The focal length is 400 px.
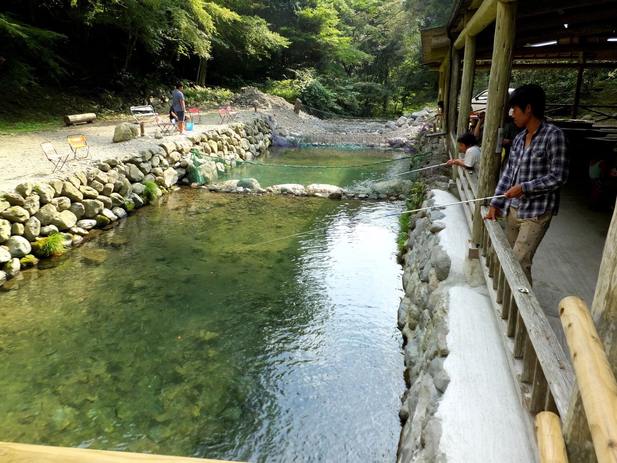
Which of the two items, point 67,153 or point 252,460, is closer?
point 252,460

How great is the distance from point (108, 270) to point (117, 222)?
201 cm

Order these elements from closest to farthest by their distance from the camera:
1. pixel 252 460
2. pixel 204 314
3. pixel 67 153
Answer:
pixel 252 460 → pixel 204 314 → pixel 67 153

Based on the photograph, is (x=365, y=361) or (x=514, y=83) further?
(x=514, y=83)

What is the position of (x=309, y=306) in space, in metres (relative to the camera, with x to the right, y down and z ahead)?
(0.01, 0.85, 4.60)

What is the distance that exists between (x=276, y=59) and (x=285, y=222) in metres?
22.1

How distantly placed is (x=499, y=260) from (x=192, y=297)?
11.4ft

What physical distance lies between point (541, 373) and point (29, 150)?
388 inches

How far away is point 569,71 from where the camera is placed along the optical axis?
1633 cm

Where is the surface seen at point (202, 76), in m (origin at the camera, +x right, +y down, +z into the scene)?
(-5.76, -8.46, 21.95)

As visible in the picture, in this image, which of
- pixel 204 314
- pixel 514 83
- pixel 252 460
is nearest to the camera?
pixel 252 460

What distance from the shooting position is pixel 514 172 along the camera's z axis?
104 inches

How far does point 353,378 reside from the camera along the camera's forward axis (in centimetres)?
349

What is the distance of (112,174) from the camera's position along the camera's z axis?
7.59 meters

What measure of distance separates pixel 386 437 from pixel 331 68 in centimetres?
2671

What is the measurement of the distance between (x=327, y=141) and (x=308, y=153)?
6.58 ft

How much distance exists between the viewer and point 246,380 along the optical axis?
3492 mm

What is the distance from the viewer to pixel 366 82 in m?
28.6

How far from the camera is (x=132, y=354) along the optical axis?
3.83 metres

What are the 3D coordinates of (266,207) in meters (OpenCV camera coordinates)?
(-0.86, -0.48, 8.22)

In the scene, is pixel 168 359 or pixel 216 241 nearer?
pixel 168 359

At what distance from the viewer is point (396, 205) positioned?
8.33 metres

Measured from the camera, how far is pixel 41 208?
19.7 feet
